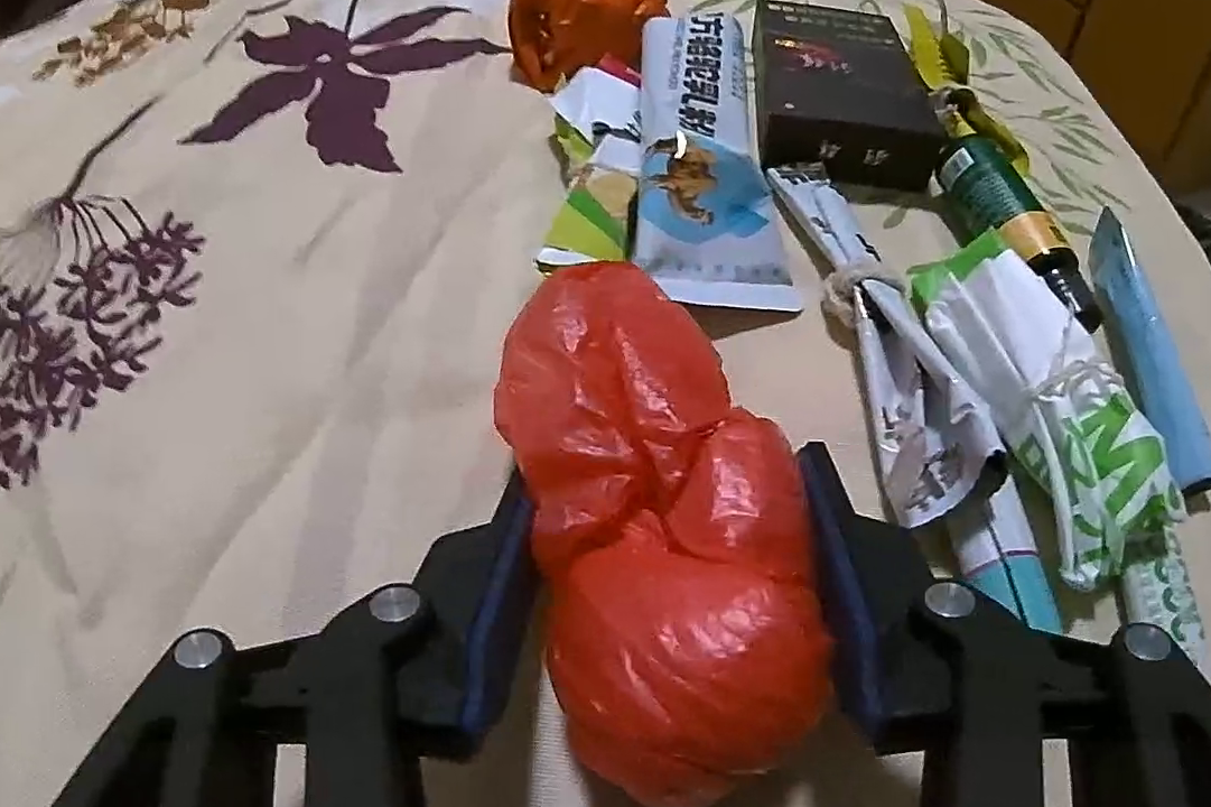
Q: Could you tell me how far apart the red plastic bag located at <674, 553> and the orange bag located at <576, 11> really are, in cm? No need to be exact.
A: ~18 cm
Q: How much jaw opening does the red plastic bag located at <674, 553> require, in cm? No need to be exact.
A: ~4 cm
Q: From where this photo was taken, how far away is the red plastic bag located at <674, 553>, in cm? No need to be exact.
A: ~9 cm
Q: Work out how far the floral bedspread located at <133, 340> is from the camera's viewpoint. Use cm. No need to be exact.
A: ~14 cm
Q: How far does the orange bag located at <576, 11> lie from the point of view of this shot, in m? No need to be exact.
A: ~0.21 m
